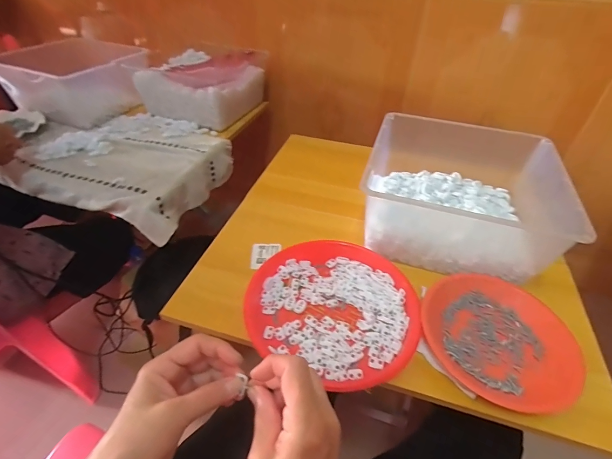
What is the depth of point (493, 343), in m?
0.44
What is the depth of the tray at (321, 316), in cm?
49.7
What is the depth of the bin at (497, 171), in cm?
59.0
